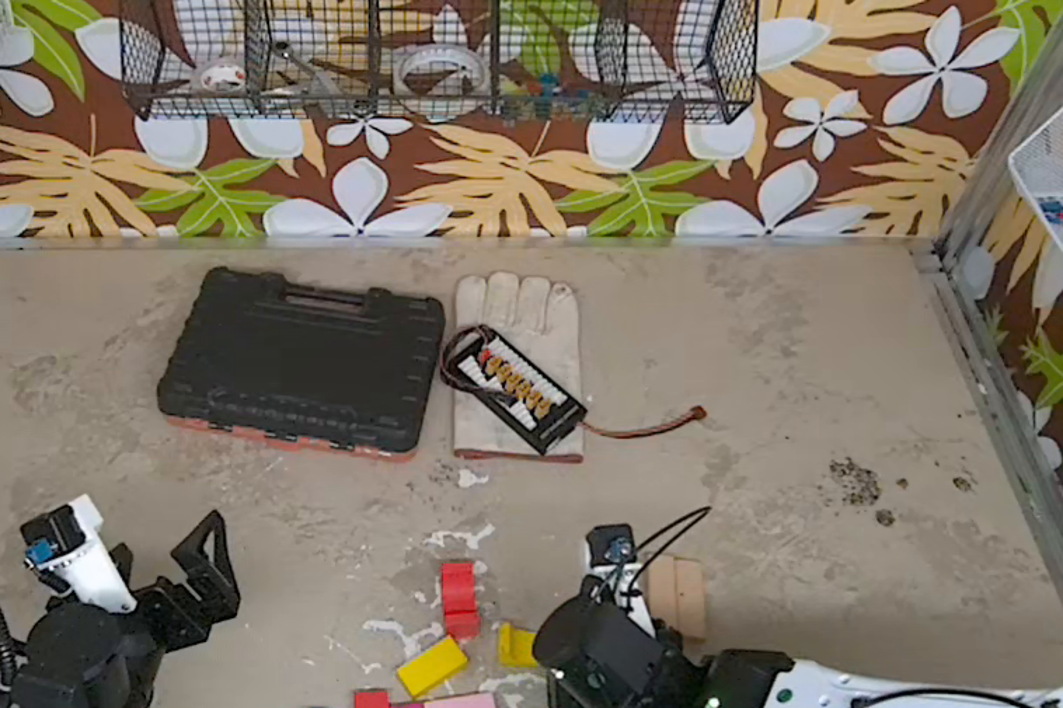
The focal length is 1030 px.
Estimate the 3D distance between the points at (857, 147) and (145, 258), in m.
0.839
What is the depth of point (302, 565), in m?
0.977
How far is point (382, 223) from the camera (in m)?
1.262
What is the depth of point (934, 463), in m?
1.039
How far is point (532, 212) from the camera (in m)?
1.238
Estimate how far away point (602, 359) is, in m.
1.110
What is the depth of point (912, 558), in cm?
97.4
